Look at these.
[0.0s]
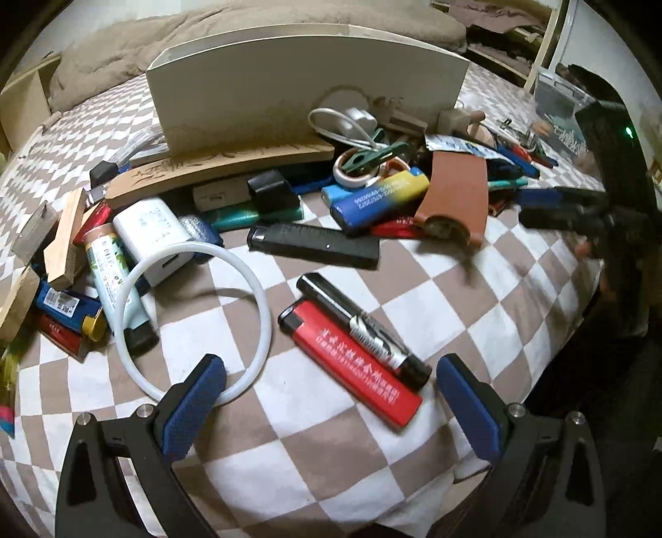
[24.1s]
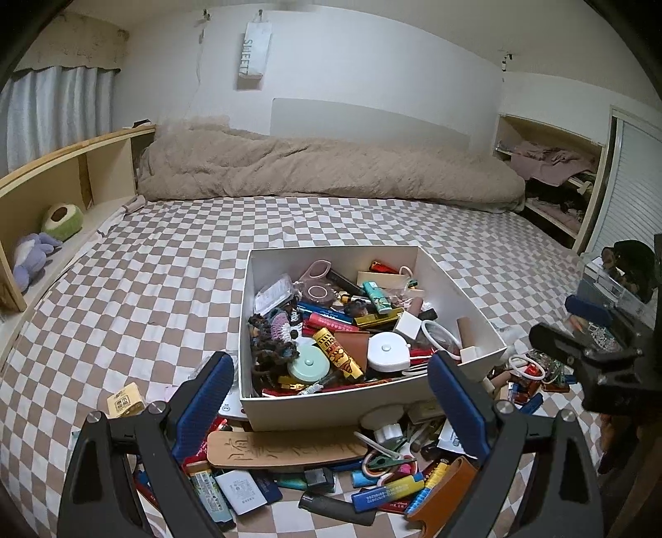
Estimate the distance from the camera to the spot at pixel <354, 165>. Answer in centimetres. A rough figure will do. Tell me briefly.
Somewhere near 95 cm.
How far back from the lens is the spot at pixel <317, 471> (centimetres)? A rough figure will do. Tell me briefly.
Around 21 cm.
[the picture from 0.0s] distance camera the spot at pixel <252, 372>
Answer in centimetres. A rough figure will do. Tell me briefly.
Somewhere near 11 cm.
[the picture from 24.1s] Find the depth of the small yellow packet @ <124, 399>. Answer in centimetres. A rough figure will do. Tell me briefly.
Close to 20 cm.
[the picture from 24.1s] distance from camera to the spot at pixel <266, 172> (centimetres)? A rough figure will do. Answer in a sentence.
I'd say 89 cm.
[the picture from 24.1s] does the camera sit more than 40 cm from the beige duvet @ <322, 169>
yes
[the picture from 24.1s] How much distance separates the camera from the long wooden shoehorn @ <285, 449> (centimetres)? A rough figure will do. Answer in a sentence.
Its depth is about 21 cm.
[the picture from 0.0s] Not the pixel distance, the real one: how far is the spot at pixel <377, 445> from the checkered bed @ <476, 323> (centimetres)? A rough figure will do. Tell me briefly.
Straight line: 9 cm.
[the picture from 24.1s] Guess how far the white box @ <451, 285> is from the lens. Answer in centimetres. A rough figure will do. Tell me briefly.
Estimated at 36 cm.
